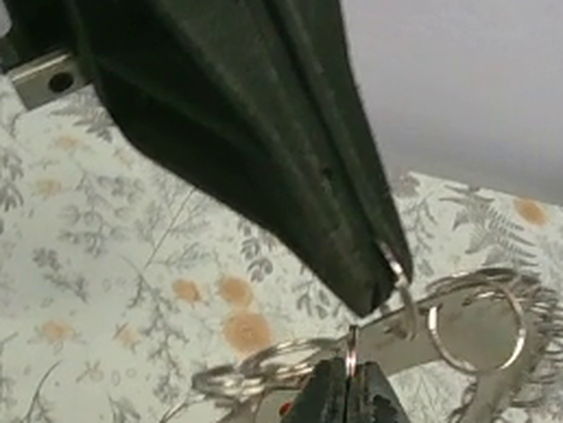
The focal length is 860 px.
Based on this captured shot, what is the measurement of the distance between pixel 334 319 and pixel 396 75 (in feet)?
1.006

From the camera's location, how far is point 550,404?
2.229ft

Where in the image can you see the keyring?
[489, 336]

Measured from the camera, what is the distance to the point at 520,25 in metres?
0.840

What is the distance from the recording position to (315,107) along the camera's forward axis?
0.164m

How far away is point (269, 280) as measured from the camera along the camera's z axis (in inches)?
26.18

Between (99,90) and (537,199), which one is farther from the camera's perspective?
(537,199)

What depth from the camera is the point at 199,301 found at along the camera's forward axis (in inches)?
24.43

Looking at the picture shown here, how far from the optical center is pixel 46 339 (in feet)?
1.805

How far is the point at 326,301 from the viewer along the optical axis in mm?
670

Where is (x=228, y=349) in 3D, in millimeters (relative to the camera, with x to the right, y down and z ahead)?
(-37, 97, 598)

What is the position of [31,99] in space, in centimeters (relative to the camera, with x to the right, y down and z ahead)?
(-5.7, -2.6, 20.5)

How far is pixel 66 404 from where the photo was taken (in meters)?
0.519

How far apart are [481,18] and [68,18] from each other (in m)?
0.690

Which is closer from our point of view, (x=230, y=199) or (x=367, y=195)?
(x=367, y=195)

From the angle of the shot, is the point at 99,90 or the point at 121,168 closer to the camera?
the point at 99,90

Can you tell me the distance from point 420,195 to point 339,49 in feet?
2.227

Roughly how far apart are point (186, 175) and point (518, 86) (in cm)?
75.3
